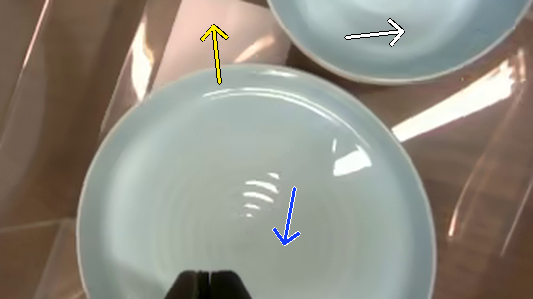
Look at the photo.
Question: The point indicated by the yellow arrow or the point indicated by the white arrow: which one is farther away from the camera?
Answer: the point indicated by the yellow arrow

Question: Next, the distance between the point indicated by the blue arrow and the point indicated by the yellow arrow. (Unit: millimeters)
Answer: 132 mm

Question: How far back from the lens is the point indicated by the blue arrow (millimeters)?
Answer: 291 mm

